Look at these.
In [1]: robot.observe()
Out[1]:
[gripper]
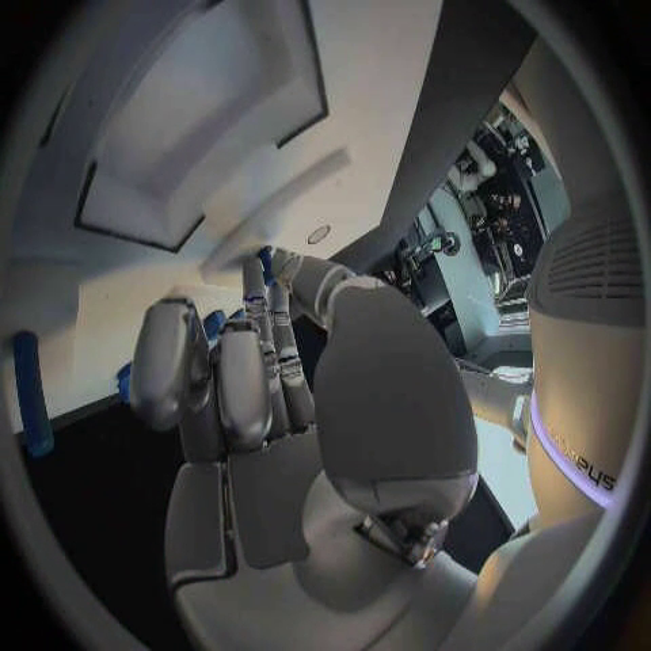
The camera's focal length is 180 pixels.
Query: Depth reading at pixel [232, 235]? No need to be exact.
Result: 9 centimeters, roughly.
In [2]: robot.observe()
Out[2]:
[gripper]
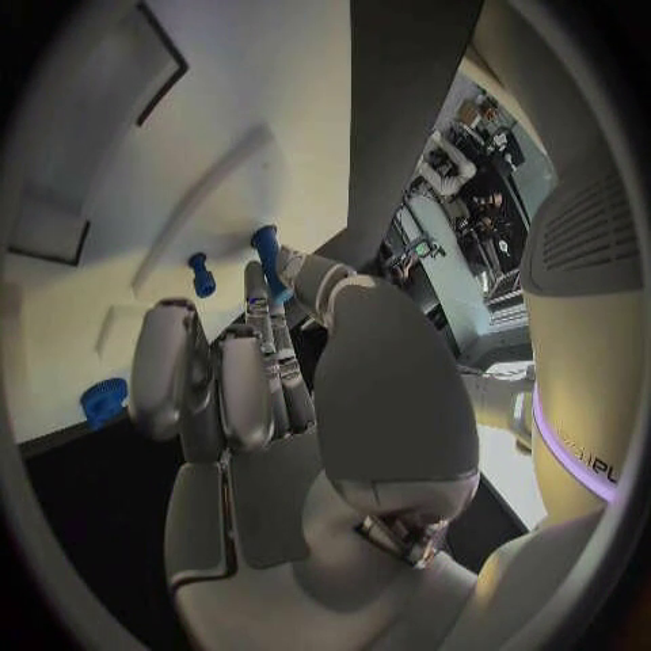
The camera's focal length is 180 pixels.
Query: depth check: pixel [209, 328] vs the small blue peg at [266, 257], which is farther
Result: Pixel [209, 328] is further away.
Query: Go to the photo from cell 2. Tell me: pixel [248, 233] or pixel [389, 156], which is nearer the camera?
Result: Pretty sure it's pixel [248, 233].
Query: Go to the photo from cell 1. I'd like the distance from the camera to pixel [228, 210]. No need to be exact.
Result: Approximately 8 centimeters.
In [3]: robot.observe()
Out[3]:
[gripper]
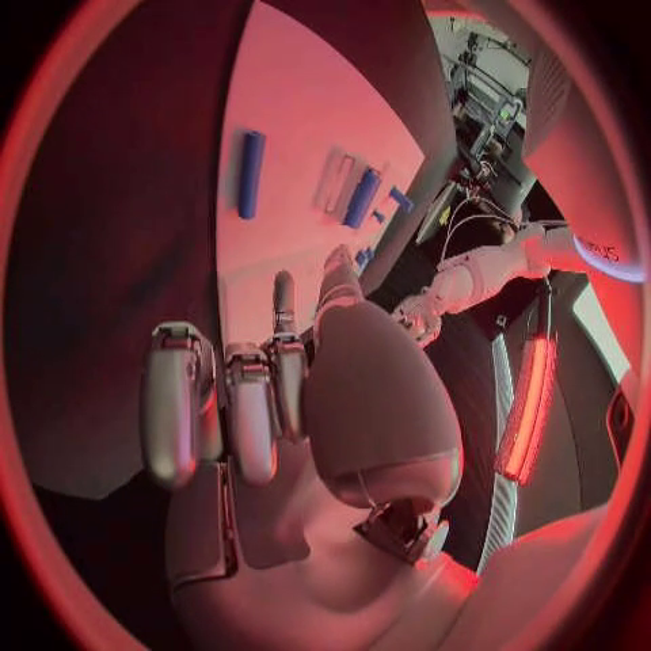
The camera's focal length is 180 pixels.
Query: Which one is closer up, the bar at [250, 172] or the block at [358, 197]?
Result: The bar.
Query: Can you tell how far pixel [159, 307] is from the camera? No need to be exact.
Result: Maybe 12 centimeters.
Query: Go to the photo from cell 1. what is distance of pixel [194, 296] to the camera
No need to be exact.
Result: Roughly 12 centimeters.
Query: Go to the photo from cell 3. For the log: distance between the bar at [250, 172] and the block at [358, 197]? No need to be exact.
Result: 13 centimeters
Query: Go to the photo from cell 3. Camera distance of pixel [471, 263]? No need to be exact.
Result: It's 35 centimeters away.
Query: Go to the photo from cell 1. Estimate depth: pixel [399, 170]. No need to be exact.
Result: Somewhere near 13 centimeters.
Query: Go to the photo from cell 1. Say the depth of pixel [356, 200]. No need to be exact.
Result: Close to 14 centimeters.
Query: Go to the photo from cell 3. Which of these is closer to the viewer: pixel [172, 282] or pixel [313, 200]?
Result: Pixel [172, 282] is in front.
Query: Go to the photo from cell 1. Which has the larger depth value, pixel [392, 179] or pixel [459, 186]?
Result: Pixel [459, 186] lies farther out.
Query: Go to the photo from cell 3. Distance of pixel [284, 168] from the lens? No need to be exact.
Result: It's 13 centimeters away.
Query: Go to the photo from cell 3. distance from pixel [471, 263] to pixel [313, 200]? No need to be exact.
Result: Roughly 41 centimeters in a straight line.
